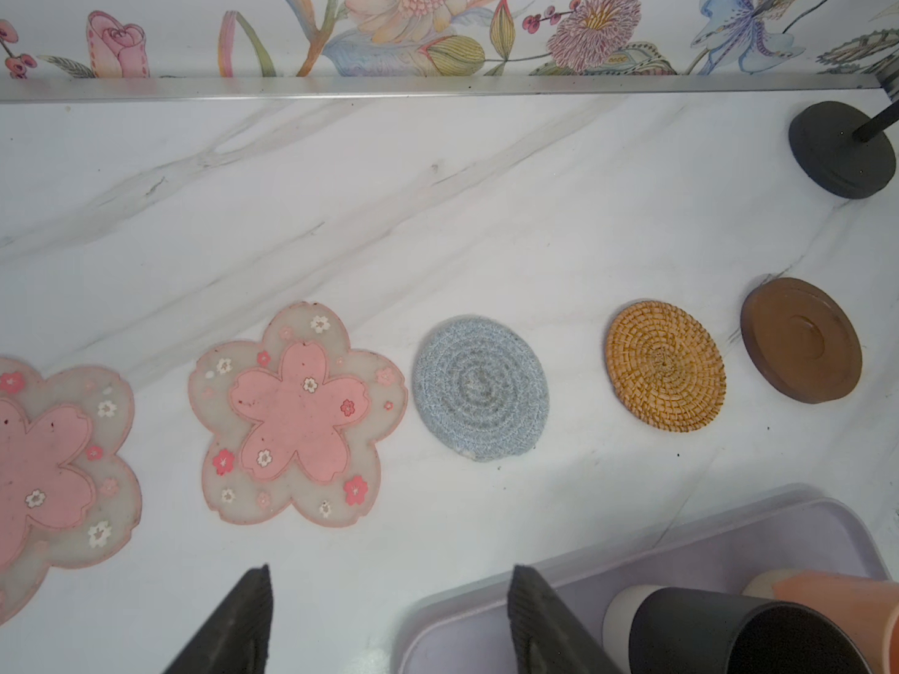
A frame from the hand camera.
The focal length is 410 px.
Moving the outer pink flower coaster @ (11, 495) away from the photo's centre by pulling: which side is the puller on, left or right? left
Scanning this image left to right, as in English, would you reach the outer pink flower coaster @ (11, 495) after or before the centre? before
